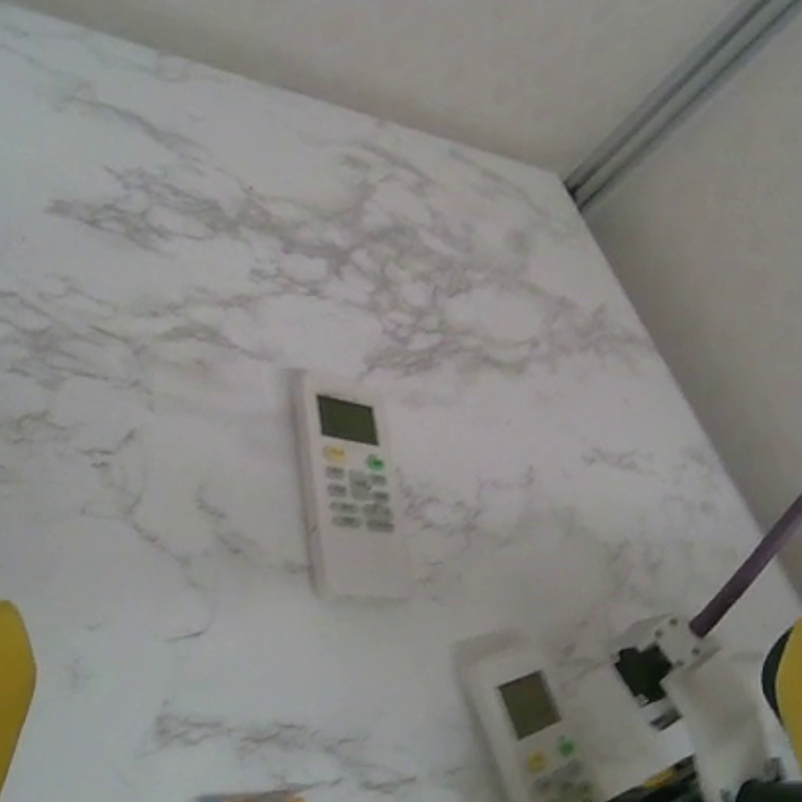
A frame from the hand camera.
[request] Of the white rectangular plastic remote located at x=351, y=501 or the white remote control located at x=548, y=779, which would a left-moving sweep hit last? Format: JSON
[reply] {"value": "the white rectangular plastic remote"}
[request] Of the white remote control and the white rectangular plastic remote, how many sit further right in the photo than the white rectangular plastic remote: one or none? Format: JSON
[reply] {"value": "one"}
